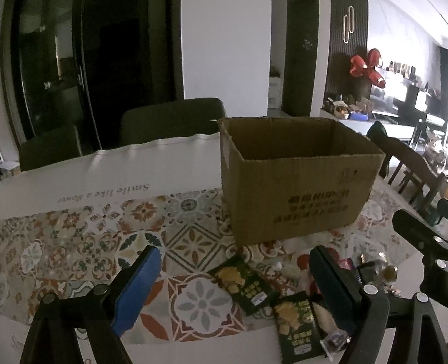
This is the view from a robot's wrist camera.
Input: How far into the scene is the spot at pixel (199, 243), counting from the camera? Roughly is fine.
Output: 313 mm
Input: Tell me the distance between the camera and the open cardboard box at pixel (297, 192). Roughly is fine.
Output: 249 mm
Input: Looking at this photo, would you say the spot at pixel (267, 359) is nearer to the camera than the spot at pixel (199, 122)? Return a boolean.
Output: true
Input: Work out how far the spot at pixel (145, 314) is from the camera's viewpoint. Roughly is fine.
Output: 215 mm
